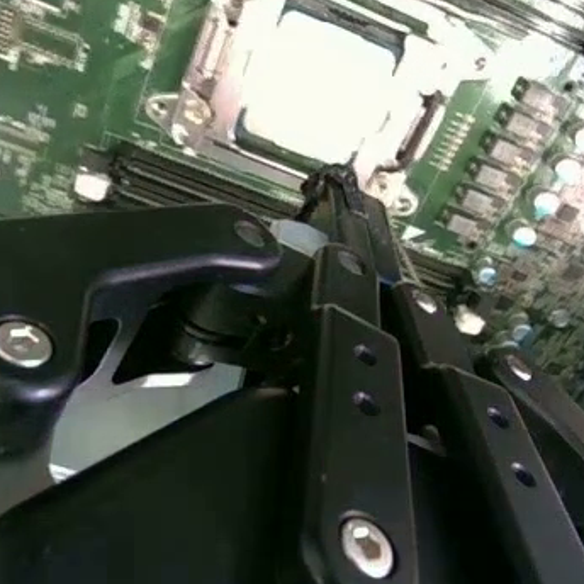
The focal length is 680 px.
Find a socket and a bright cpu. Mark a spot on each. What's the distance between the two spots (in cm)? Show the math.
Socket: at (204, 63), depth ≈ 22.1 cm
Bright cpu: at (318, 89), depth ≈ 22.3 cm
Gap in the image plane ≈ 3.8 cm
Depth gap = 22.3 - 22.1 = 0.2 cm
Distance = √(gap in the image plane² + depth gap²) = √(3.8² + 0.2²) = 3.8 cm
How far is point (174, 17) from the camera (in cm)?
22.0
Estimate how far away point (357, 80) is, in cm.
22.1
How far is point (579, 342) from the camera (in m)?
0.28
